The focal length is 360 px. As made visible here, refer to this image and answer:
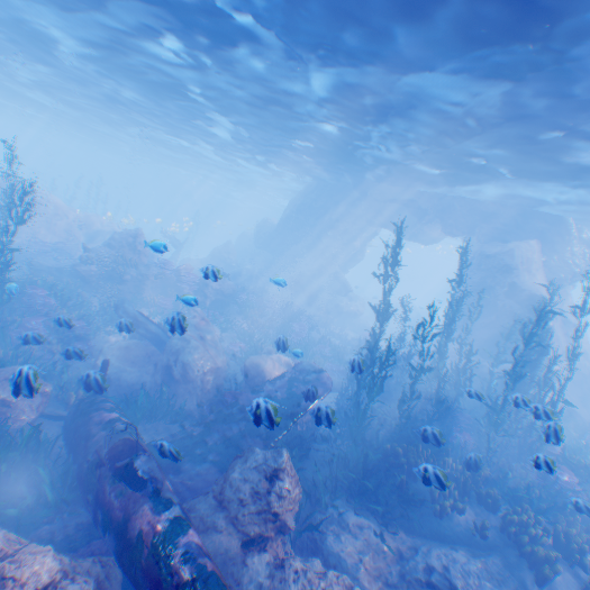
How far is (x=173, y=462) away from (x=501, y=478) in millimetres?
10175

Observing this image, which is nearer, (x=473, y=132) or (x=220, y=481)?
(x=220, y=481)

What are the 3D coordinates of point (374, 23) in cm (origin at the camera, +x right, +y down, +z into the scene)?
(215, -735, 929)

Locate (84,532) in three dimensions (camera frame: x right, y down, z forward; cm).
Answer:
(-395, 443, 702)

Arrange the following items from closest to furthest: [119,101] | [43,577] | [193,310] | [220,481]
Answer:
[43,577]
[220,481]
[193,310]
[119,101]

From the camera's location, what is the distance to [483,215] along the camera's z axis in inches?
935

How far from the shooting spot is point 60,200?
1050 inches

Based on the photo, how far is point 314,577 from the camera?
6.38 metres

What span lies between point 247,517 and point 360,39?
488 inches

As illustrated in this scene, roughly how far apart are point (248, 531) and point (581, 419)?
20.4 metres

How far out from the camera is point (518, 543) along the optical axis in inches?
372

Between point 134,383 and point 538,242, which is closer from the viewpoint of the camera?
point 134,383

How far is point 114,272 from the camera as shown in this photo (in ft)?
68.8

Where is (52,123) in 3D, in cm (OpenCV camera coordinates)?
(-3000, -2137, 4337)

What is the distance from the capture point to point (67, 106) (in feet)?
101

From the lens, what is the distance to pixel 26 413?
31.2 ft

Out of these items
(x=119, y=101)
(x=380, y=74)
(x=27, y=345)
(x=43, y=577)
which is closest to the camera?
(x=43, y=577)

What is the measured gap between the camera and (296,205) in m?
34.9

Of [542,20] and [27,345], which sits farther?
[27,345]

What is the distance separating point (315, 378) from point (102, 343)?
10107 mm

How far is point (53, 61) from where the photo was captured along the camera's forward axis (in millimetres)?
19830

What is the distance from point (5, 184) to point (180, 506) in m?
27.5

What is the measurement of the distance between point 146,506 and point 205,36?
14.3 m
